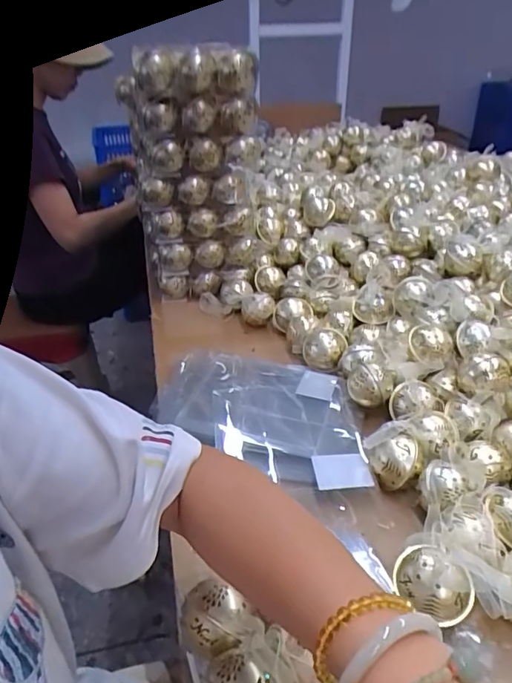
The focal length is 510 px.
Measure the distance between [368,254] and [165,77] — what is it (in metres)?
0.424

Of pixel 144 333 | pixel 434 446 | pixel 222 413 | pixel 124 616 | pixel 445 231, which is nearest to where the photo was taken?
pixel 434 446

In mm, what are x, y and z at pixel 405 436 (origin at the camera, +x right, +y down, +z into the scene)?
(156, 100, 531)

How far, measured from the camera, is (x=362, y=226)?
901mm

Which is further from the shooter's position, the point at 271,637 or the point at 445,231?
the point at 445,231

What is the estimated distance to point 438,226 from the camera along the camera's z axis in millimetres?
847

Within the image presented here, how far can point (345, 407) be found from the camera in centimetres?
64.9

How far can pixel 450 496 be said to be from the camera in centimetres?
47.3

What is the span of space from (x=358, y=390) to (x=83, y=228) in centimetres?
89.3

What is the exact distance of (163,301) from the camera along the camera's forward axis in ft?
3.050

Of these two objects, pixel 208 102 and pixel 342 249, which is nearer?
pixel 208 102

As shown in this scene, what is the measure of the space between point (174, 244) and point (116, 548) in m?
0.623

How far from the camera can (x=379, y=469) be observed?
0.526 m

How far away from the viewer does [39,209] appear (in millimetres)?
1222

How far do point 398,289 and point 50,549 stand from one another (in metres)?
0.604

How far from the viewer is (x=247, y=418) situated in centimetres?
63.8

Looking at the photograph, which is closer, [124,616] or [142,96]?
[142,96]

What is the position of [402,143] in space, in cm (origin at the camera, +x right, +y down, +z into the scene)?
(37.6, -50.8, 130.5)

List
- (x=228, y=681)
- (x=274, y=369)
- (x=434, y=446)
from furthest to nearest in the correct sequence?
(x=274, y=369), (x=434, y=446), (x=228, y=681)

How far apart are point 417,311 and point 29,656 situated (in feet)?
2.033

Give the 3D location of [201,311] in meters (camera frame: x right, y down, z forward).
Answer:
(-0.095, -0.053, 0.888)

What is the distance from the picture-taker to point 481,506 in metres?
0.450

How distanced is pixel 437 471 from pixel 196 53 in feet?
2.161
